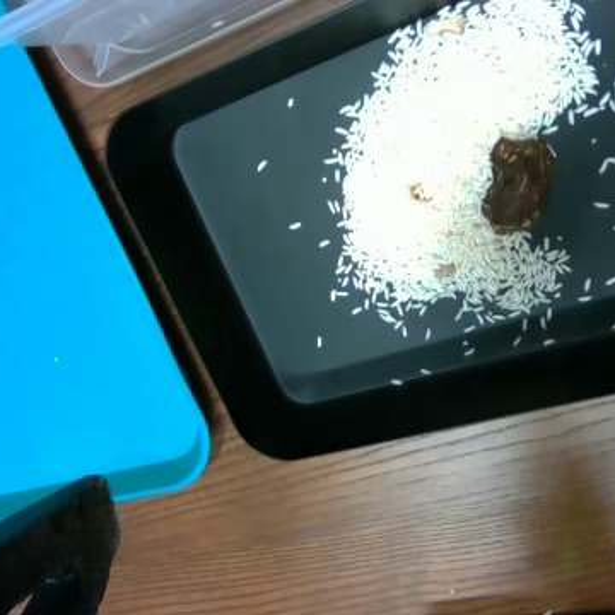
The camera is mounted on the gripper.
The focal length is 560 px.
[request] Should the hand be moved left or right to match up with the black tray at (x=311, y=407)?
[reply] Left.
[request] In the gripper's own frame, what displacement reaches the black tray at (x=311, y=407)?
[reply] 1.6 inches to the left, 4.6 inches down, 7.7 inches forward.
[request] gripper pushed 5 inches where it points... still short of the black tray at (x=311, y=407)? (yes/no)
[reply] Yes.
